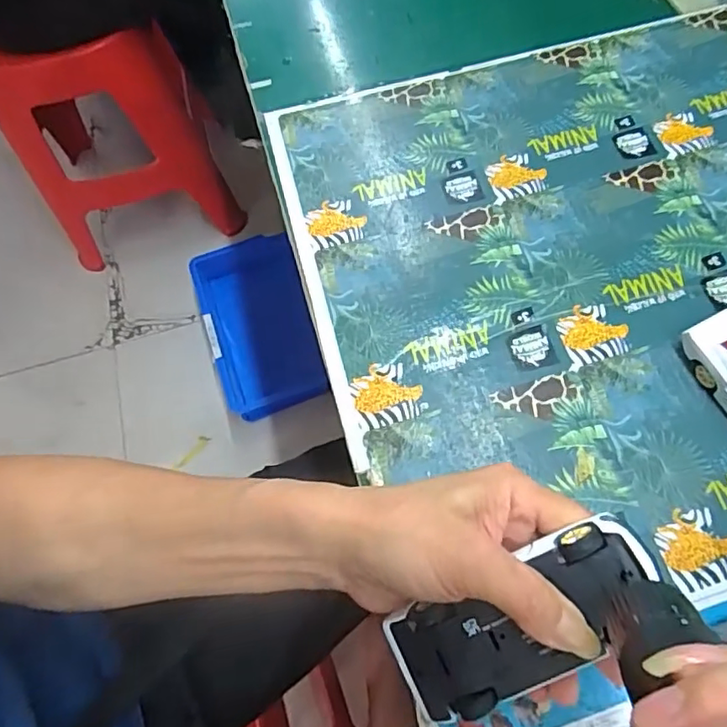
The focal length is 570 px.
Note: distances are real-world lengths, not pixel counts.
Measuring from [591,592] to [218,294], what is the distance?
1149 millimetres

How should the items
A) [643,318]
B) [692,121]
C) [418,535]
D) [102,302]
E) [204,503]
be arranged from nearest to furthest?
[418,535] → [204,503] → [643,318] → [692,121] → [102,302]

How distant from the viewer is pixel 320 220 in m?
0.431

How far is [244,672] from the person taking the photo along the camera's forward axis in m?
0.509

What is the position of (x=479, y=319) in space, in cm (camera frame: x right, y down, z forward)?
(8.1, -3.1, 38.5)

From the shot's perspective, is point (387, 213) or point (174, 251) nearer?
point (387, 213)

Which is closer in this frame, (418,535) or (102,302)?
(418,535)

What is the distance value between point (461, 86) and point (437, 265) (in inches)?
7.19

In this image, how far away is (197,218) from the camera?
4.418ft

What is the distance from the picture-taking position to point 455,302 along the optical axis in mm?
392

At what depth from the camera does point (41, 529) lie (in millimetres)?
339

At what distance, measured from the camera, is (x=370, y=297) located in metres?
0.400

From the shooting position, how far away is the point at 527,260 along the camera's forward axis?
0.398 m

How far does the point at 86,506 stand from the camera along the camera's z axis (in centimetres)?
33.9

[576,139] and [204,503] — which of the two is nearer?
[204,503]

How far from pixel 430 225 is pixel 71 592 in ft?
1.044

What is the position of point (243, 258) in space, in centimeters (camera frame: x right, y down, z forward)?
(-26.2, -23.9, 128.1)

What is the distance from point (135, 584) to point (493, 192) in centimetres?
34.5

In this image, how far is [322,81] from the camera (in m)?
0.480

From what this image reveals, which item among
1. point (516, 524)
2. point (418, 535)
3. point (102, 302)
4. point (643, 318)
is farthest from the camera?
point (102, 302)

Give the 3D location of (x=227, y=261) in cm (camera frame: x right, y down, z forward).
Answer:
(-29.8, -23.2, 128.8)

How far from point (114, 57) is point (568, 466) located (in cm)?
96.5

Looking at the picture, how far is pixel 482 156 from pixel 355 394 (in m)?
0.217
